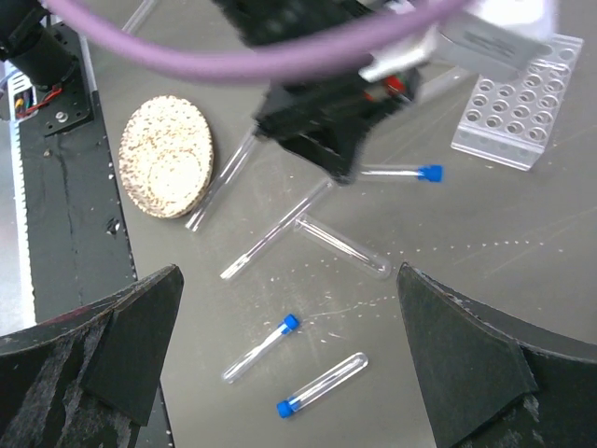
sensor-to-point at x=533, y=338 distance: 8 cm
nearest pick (the point at x=534, y=312, the point at x=359, y=102): the point at x=359, y=102
distance the point at x=204, y=360 to the point at x=410, y=384: 19 cm
viewer distance to the point at x=410, y=384: 30 cm
3D dist the point at x=359, y=102 to the point at x=534, y=312: 25 cm
foreground pick, the point at x=244, y=134 vs the point at x=388, y=306: the point at x=388, y=306
depth to the point at x=204, y=360: 34 cm
